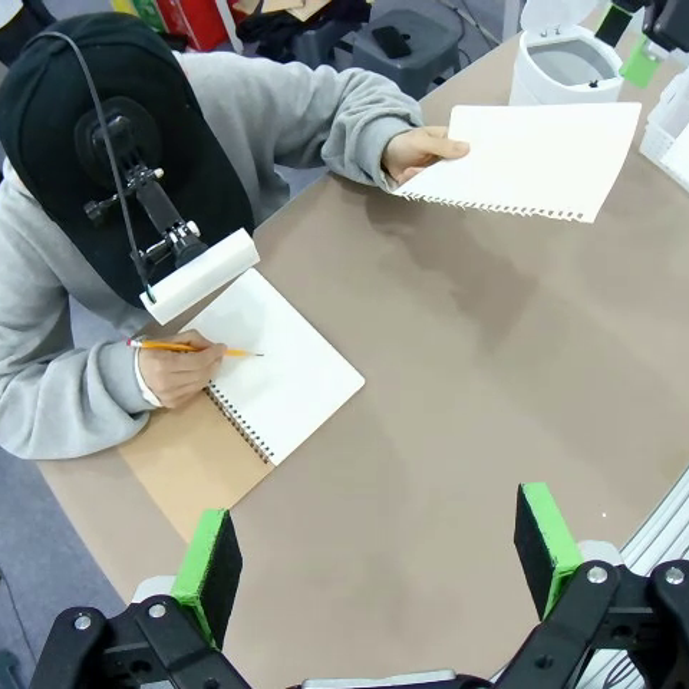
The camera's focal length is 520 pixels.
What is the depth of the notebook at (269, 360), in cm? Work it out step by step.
Actual size ≈ 14.5 cm
Endpoints: (220, 407), (309, 323)
Apparent size = √((309 − 220)² + (407 − 323)²) = 122 px
Depth = focal length × actual size ÷ apparent size = 520 × 14.5 ÷ 122 = 61.8 cm
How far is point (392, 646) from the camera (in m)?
0.500
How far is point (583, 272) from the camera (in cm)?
59.0
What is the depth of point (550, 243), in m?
0.606
